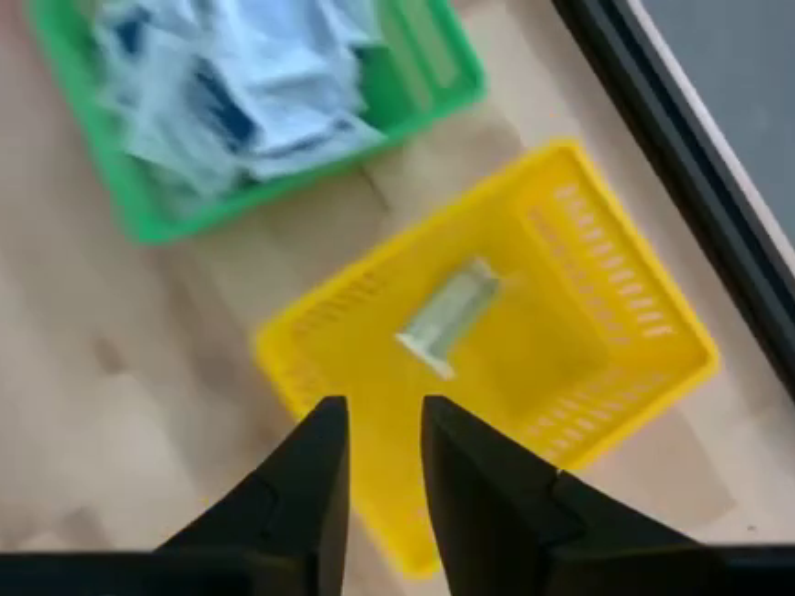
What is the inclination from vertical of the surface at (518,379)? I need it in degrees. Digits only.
89
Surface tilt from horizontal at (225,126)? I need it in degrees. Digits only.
30
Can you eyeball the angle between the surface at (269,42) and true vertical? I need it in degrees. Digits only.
81
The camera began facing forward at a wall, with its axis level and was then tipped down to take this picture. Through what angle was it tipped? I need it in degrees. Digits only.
78
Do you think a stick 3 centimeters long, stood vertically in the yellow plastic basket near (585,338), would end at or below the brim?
yes
